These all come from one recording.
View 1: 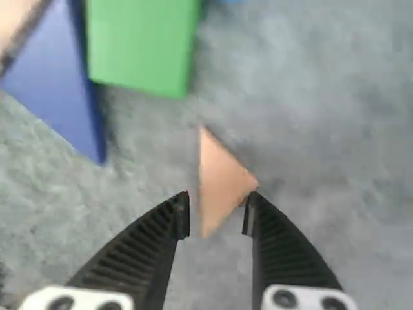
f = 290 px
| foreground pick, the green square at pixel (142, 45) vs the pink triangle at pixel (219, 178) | green square |
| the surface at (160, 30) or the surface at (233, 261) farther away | surface at (233, 261) |
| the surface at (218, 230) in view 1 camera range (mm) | 145 |
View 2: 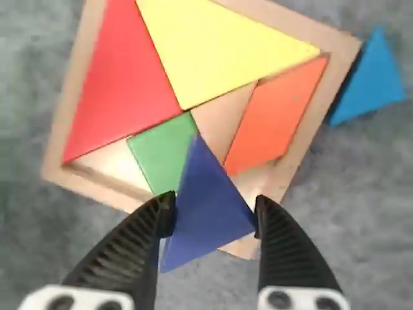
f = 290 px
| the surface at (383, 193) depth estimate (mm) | 151 |
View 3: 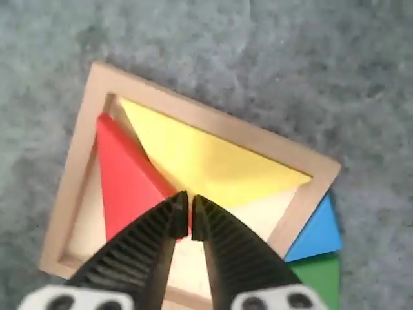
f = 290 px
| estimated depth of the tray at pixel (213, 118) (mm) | 131 |
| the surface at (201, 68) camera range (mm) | 133 |
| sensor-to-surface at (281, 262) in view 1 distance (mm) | 88 |
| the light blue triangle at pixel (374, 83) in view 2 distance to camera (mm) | 131 |
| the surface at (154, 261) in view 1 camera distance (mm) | 87 |
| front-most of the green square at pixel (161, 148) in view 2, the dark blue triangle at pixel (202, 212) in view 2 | dark blue triangle |
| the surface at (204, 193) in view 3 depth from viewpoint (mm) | 143 |
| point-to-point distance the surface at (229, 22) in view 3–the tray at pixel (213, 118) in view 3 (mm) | 41 |
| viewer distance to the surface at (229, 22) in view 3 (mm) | 126 |
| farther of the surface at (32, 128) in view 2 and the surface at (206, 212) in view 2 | surface at (32, 128) in view 2 |
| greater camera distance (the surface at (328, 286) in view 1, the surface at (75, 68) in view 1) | surface at (75, 68) in view 1 |
